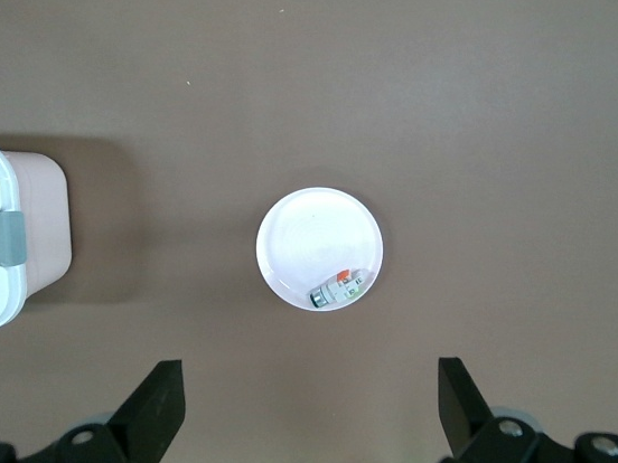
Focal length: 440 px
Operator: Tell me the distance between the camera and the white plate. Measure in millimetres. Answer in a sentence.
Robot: The camera is separated from the white plate by 640 mm.
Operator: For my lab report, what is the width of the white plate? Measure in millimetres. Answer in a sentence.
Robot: The white plate measures 185 mm across.
